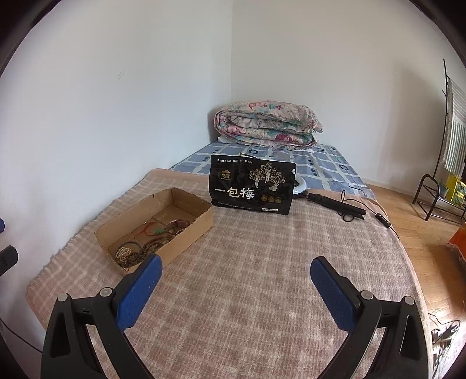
- Which one is more distant from the lens: the blue-and-white check sheet @ x=324, y=169 or the black snack bag @ x=243, y=182?
A) the black snack bag
B) the blue-and-white check sheet
- B)
- how long is the black snack bag @ x=243, y=182 actually, not in the image
A) 23.4 centimeters
B) 14.2 centimeters
- A)
- Judging by the image, how wide do you think the black snack bag @ x=243, y=182 is?
A) 14.5 centimeters
B) 25.4 centimeters
- A)
